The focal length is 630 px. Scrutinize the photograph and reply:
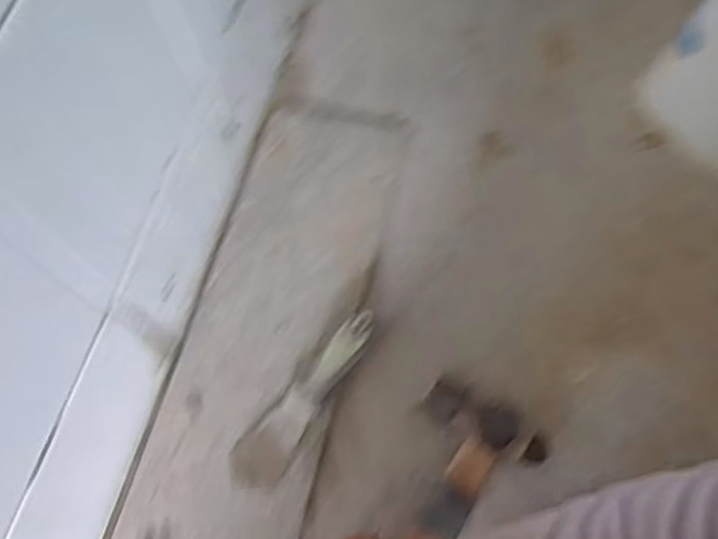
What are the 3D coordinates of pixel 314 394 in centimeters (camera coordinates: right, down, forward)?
(-3.9, 11.0, 55.3)

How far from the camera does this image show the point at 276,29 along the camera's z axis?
67.1cm

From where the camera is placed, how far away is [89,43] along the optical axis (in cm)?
40.2

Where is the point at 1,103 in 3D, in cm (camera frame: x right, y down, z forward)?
(-18.8, -8.7, 33.0)

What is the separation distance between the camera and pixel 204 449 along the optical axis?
544 millimetres

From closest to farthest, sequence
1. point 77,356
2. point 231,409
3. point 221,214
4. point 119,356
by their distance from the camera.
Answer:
1. point 77,356
2. point 119,356
3. point 231,409
4. point 221,214

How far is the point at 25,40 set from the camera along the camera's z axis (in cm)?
34.7

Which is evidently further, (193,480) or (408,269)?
(408,269)

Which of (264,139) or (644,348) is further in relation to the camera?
(264,139)

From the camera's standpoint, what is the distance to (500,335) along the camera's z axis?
0.58 meters

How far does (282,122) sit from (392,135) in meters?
0.12

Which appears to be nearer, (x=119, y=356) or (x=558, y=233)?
(x=119, y=356)

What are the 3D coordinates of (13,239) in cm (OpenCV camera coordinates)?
(-20.0, -1.8, 36.4)

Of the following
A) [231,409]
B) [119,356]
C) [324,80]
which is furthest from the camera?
[324,80]

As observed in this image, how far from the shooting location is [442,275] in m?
0.60

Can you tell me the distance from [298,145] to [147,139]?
8.36 inches

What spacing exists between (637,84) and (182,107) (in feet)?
1.57

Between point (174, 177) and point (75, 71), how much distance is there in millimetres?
139

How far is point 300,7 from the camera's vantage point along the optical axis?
71.2 centimetres

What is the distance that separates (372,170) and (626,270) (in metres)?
0.27

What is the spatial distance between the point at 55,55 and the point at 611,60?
0.56 meters

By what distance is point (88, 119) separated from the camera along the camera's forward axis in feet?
1.33

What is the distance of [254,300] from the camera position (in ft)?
1.95
